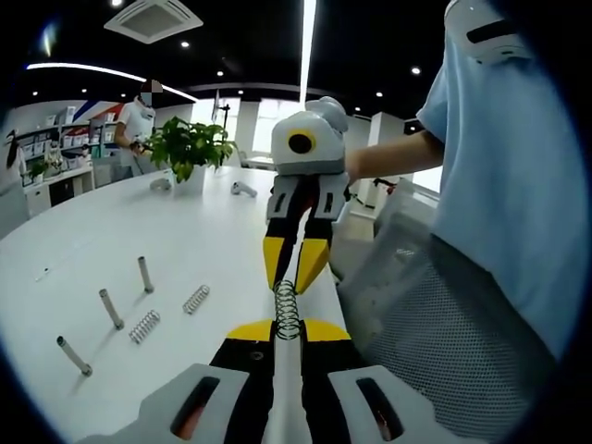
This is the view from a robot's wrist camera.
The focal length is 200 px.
Q: How big is the depth gap between the spot at pixel column 314, row 73 and the potted plant at pixel column 190, row 142, in metres?
A: 2.63 m.
Q: What's the depth of the spot at pixel column 266, row 328 in this frame, in metres?
A: 0.09 m.
Q: Estimate the distance that separates the spot at pixel column 314, row 73 and the potted plant at pixel column 190, row 142. Use metres.
A: 4.17 m.
Q: Can you tell if the spot at pixel column 360, row 123 is more than 9 m away from the camera? Return a boolean.
A: False
Q: What's the depth of the spot at pixel column 229, row 153 in this frame, in metres?
A: 0.81 m.
Q: Which has the lower depth value, the spot at pixel column 363, row 185 or the spot at pixel column 185, row 122?
A: The spot at pixel column 185, row 122.
Q: Please give distance of the spot at pixel column 360, row 123 from the spot at pixel column 229, row 153. Use metres.
A: 5.30 m.
